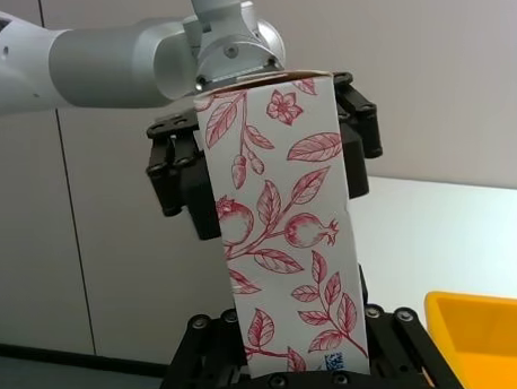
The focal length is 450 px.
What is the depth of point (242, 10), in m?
0.324
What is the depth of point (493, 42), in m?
0.772
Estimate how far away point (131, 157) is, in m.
0.953
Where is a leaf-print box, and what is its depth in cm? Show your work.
Pixel: (269, 138)
Edges: (222, 236), (348, 219)
Apparent size = √((348 − 222)² + (236 − 219)²) = 127 px
Actual size ≈ 3.9 cm
Distance from the camera = focal length × actual size ÷ apparent size = 450 × 3.9 ÷ 127 = 13.8 cm
